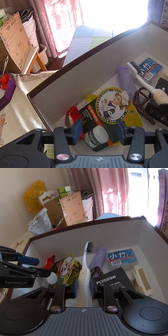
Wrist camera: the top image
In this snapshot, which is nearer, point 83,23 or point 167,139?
point 167,139

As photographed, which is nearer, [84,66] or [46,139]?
[46,139]

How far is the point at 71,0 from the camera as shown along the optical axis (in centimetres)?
109.7

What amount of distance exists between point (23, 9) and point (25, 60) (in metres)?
0.717

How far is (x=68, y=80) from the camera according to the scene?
0.683 ft

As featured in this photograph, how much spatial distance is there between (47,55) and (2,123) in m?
1.125

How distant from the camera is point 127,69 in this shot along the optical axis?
0.950ft

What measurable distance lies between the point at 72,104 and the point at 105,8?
4.611 ft

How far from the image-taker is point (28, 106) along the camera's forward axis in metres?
0.639

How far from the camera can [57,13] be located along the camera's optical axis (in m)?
1.198

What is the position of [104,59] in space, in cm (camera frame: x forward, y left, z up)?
(24.2, -3.9, 5.0)

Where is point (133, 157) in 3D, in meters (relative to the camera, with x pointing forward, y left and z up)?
(0.055, -0.026, -0.040)

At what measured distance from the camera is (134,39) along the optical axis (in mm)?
276

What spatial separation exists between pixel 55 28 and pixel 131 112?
139.7 cm

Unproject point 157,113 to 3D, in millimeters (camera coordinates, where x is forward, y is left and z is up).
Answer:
(205, -141, -55)

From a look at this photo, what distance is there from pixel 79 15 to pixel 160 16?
1105 millimetres

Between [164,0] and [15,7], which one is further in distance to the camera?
[15,7]

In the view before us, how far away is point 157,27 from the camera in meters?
0.266

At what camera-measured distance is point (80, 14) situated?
1221 millimetres

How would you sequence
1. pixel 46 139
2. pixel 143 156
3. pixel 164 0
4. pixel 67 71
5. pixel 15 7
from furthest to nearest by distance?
pixel 15 7 → pixel 164 0 → pixel 67 71 → pixel 46 139 → pixel 143 156

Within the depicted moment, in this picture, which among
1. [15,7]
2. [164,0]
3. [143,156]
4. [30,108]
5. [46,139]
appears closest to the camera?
[143,156]

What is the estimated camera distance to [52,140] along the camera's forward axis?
89 millimetres

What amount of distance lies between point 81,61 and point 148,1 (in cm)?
38.5
